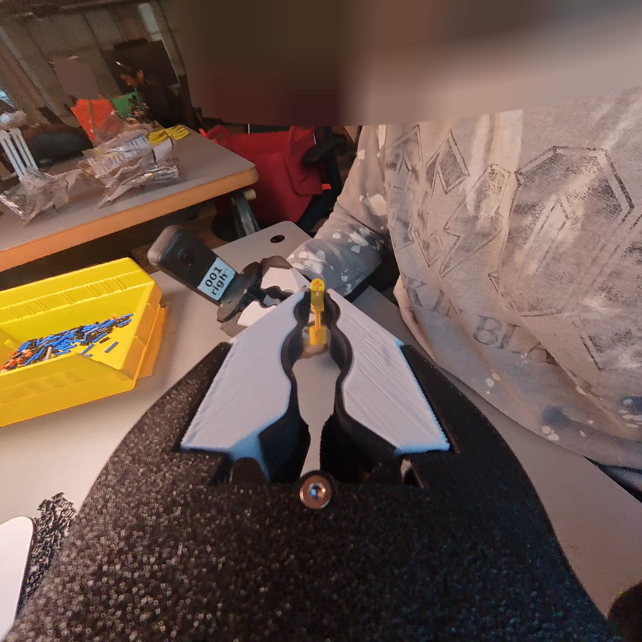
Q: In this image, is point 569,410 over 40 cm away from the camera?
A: Nope
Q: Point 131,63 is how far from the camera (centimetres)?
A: 374.0
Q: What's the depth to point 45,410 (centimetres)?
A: 37.4
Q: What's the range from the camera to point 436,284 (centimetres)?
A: 30.9
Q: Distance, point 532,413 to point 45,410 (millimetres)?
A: 596
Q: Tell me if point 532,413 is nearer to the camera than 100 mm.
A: Nope
